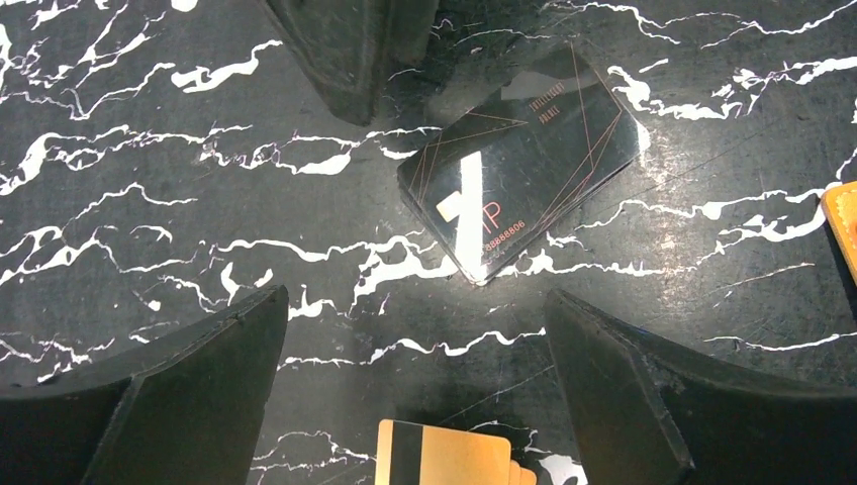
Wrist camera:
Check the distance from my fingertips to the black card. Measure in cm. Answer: approx. 7.1 cm
